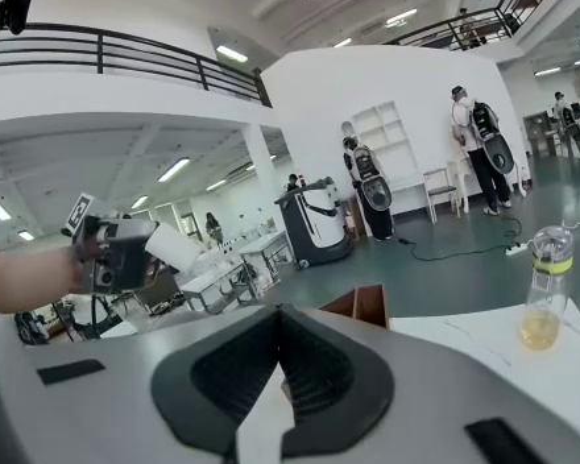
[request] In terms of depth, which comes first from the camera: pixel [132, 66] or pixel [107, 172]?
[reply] pixel [132, 66]
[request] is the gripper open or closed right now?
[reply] partly open
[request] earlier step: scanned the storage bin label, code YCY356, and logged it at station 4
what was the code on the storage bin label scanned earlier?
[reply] the storage bin label code was YCY356.
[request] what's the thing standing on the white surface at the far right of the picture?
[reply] a clear bottle
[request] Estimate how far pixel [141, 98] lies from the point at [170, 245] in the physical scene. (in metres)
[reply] 2.31 metres
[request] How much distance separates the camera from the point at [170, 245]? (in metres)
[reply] 0.21 metres
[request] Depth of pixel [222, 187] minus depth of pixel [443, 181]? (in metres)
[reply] 3.91 metres
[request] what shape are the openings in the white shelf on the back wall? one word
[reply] rectangular
